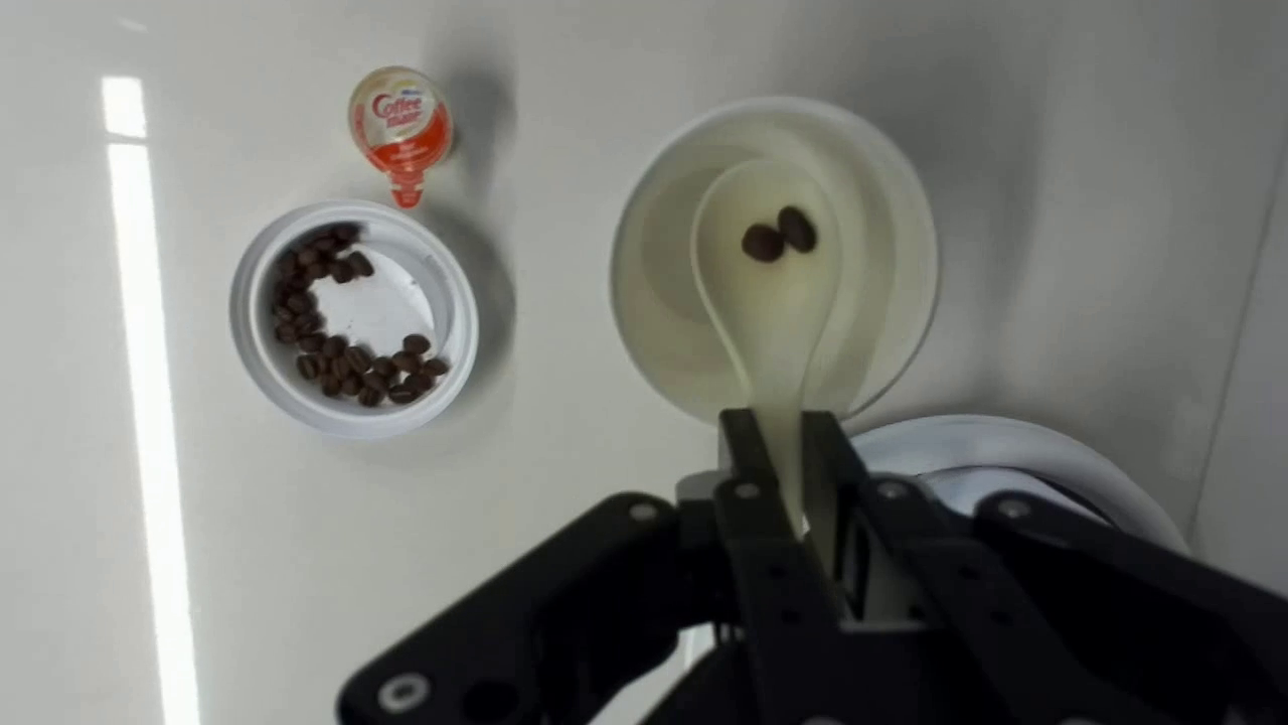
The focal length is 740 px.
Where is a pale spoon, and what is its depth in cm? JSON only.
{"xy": [771, 312], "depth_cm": 18.3}
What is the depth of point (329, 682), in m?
0.342
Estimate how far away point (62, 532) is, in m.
0.314
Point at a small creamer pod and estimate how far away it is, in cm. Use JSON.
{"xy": [400, 116], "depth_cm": 25.6}
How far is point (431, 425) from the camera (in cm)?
31.3
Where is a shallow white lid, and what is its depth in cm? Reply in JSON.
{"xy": [386, 298], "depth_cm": 29.8}
